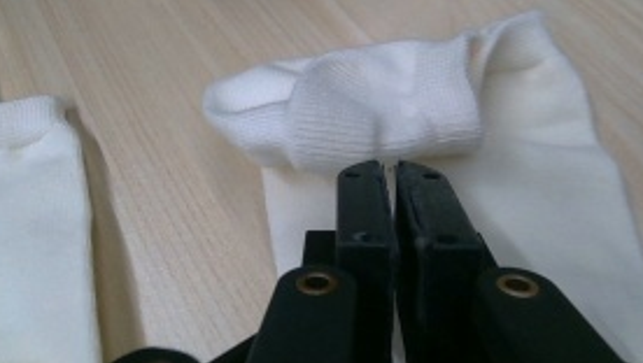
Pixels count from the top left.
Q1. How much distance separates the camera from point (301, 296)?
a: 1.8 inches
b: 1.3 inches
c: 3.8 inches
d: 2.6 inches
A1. d

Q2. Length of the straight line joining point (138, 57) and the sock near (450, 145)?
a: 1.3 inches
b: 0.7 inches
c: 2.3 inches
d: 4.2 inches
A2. d

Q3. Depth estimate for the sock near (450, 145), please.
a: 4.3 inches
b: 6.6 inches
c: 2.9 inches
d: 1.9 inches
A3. a

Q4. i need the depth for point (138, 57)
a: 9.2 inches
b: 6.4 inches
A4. b

